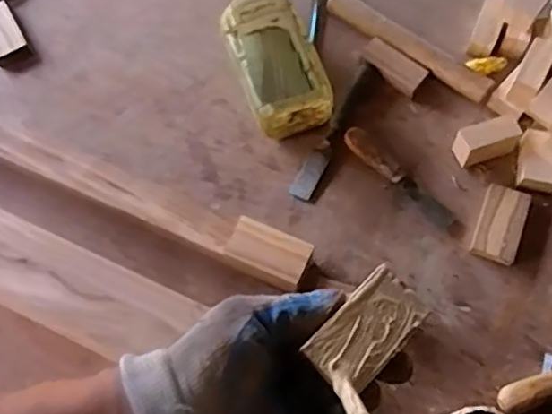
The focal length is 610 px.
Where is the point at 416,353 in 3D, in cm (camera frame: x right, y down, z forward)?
(14.5, 15.1, 63.0)

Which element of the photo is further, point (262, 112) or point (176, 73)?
point (176, 73)

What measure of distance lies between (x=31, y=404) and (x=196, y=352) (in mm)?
98

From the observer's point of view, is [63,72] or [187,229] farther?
[63,72]

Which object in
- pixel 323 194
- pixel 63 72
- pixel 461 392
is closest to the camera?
pixel 461 392

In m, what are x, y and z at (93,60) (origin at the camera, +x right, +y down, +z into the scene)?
(-0.231, -0.186, 0.784)

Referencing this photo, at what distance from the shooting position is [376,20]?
2.477 feet

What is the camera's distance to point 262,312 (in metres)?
0.386

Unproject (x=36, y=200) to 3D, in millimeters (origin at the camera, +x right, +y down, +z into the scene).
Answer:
(-279, -8, 720)

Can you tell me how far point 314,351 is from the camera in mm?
382

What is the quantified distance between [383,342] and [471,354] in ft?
0.928

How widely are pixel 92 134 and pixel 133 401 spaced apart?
455 millimetres

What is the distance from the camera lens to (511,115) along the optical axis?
0.684 m

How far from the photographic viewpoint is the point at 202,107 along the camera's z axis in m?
0.749

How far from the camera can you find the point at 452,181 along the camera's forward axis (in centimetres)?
69.9

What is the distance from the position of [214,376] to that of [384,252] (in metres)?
0.342

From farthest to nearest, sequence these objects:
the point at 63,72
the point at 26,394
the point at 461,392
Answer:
the point at 63,72, the point at 461,392, the point at 26,394

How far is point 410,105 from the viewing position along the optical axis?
0.726 m

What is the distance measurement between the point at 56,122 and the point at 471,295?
0.528 meters

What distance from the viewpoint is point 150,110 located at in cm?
74.6

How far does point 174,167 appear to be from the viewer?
28.32 inches

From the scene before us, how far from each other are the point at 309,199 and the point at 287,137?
8.3 cm

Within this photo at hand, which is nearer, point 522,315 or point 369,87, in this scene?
point 522,315
